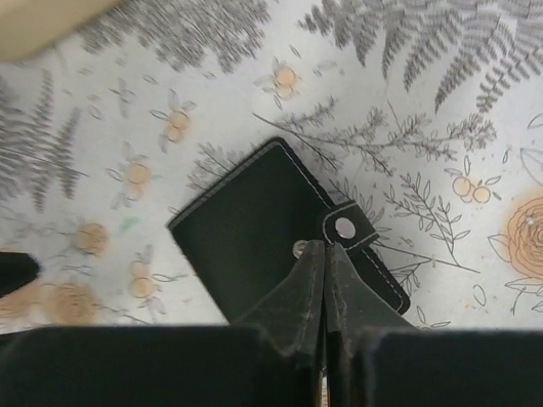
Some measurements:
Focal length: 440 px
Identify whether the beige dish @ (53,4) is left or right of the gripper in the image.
Left.

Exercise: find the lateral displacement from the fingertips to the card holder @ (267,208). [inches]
Left by 1.1 inches.

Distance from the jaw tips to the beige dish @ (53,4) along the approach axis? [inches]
4.8 inches.

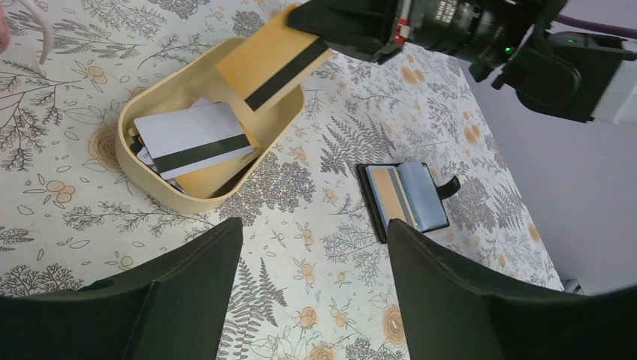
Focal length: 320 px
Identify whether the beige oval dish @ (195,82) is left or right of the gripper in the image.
Left.

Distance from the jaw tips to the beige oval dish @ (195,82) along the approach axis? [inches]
7.5 inches.

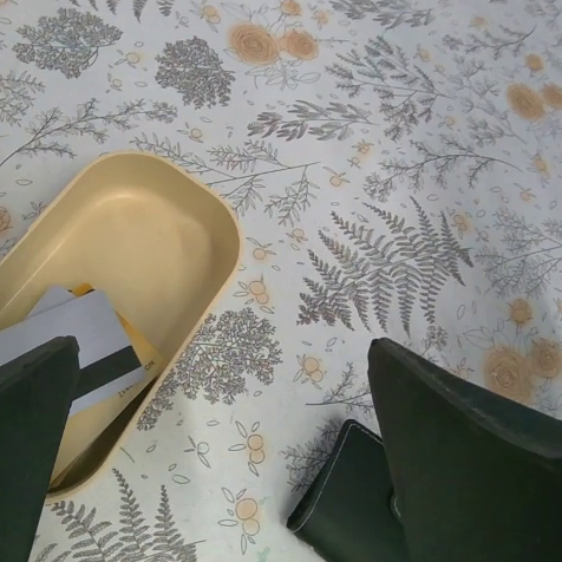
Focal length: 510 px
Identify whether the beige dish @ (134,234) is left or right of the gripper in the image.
Left.

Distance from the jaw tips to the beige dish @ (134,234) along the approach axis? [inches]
5.6 inches.

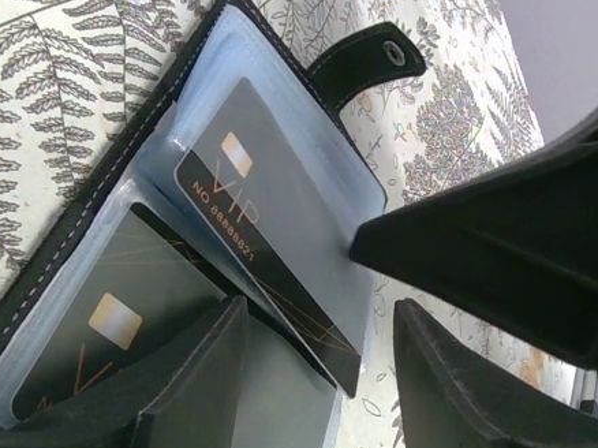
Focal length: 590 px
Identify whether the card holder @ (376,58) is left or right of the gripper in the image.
Right.

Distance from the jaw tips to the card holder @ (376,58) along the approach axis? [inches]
3.7 inches.

